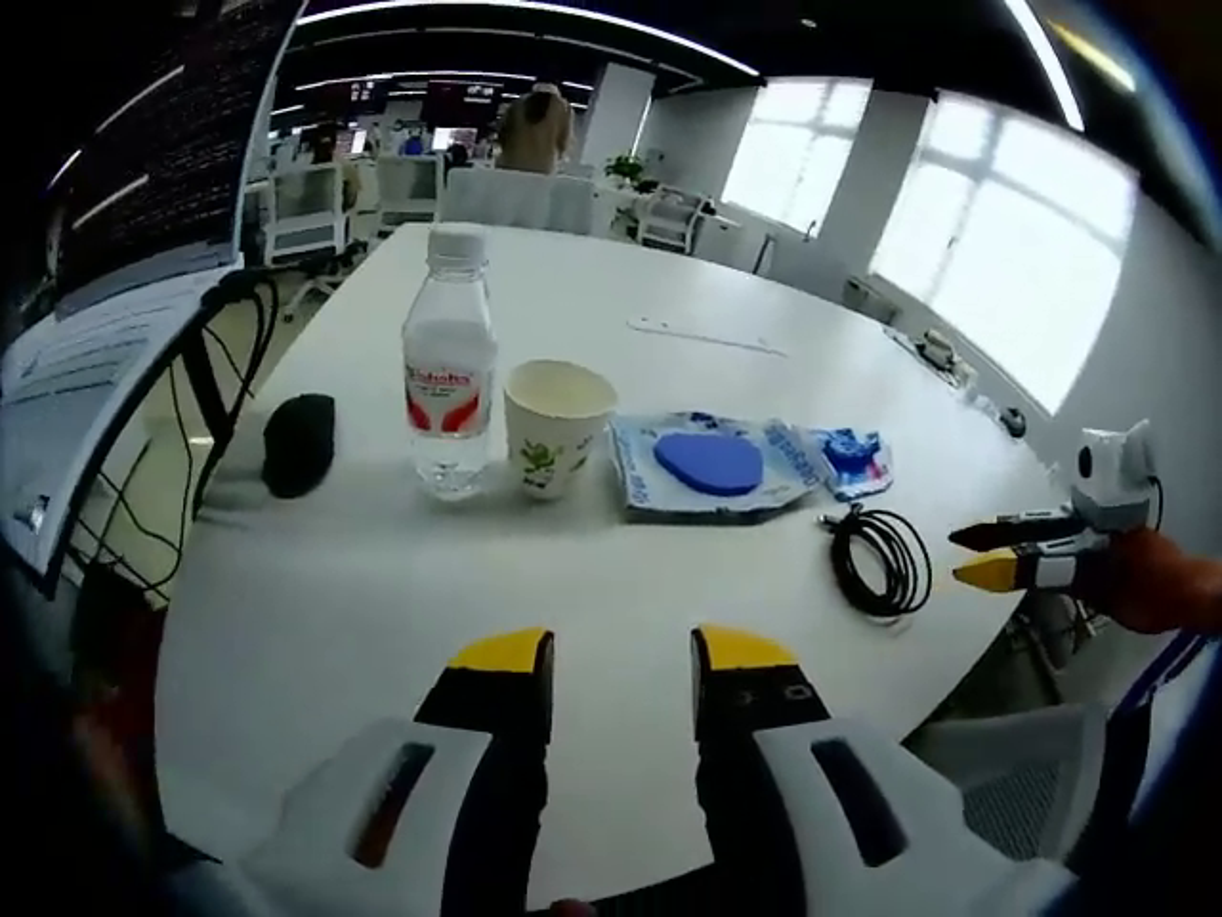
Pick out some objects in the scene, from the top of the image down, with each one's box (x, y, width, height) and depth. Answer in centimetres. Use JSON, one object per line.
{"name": "green potted plant", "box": [603, 155, 42, 32], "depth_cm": 301.2}
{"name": "office chair", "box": [376, 155, 67, 84], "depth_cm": 186.9}
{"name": "office chair", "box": [441, 168, 111, 61], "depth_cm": 89.0}
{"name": "office chair", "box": [546, 176, 50, 59], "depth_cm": 99.8}
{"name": "office chair", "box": [638, 185, 70, 69], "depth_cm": 308.1}
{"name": "clear plastic water bottle", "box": [401, 224, 95, 277], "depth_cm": 18.5}
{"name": "white paper cup", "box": [506, 361, 111, 140], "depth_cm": 25.1}
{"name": "black computer mouse", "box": [262, 394, 74, 105], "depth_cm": 22.2}
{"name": "blue wet wipes pack", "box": [609, 413, 218, 109], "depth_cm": 33.7}
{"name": "blue plastic wrapper", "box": [811, 428, 83, 74], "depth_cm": 41.7}
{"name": "coiled black cable", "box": [821, 504, 111, 115], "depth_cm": 28.8}

